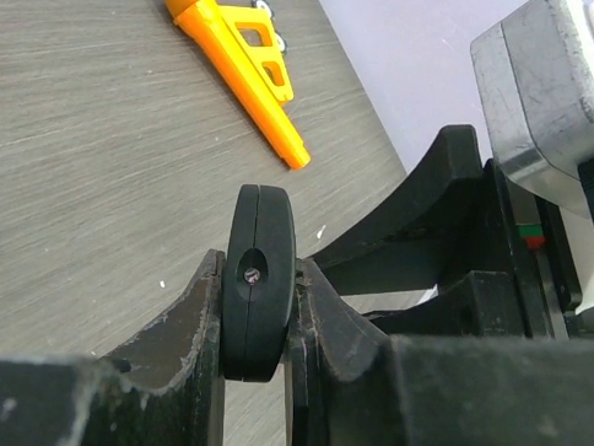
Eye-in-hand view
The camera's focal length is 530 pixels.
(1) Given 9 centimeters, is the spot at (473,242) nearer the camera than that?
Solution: Nope.
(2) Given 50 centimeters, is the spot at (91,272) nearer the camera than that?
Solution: Yep.
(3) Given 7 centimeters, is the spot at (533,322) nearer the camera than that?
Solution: Nope.
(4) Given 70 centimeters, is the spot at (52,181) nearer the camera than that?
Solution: Yep.
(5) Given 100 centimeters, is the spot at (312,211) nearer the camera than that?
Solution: Yep.
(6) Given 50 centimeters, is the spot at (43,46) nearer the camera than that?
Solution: Yep.
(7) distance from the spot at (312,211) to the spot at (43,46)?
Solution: 32.6 centimeters.
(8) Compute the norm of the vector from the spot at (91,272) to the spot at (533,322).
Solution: 31.8 centimeters.
